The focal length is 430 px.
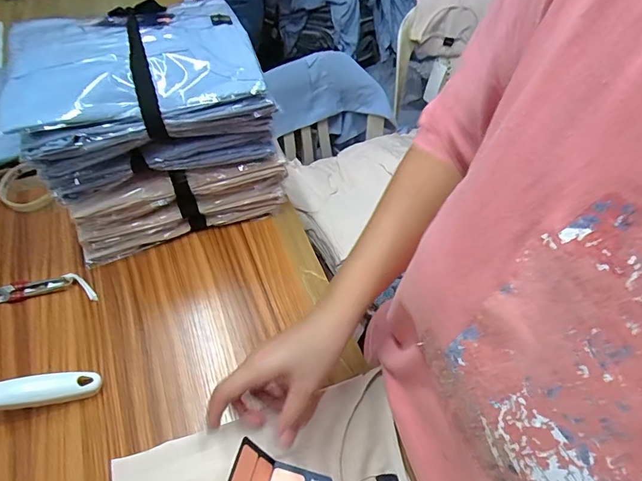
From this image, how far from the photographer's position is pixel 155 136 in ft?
1.482

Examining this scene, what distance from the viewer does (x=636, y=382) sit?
0.168 m

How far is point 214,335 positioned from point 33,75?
0.318 metres

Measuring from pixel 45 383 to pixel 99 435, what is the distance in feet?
0.242

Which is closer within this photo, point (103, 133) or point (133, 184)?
point (103, 133)

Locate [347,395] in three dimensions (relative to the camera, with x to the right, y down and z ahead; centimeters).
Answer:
(2.6, 15.2, 42.1)

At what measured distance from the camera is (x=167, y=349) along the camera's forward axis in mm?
472

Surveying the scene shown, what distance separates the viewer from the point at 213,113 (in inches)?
17.60

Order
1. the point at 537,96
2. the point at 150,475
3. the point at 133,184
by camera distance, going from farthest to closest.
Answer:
the point at 133,184 → the point at 150,475 → the point at 537,96

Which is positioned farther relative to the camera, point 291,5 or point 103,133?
point 291,5

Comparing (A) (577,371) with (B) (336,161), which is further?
(B) (336,161)

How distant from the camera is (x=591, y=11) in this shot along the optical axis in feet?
0.576

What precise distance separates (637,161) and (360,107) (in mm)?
1029

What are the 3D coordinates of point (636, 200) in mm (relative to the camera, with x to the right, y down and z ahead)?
(121, -15, 170)

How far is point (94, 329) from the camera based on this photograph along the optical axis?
49.4 cm

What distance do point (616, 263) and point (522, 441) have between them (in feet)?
0.289

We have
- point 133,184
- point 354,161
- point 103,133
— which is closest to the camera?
point 103,133

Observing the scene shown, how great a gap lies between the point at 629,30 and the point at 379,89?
98.3 cm

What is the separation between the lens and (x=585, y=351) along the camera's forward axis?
18.4cm

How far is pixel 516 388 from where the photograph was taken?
0.201 meters

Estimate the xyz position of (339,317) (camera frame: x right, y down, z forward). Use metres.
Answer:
(0.016, 0.066, 0.366)

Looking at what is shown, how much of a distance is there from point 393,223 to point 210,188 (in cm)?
25.1

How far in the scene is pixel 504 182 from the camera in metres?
0.206
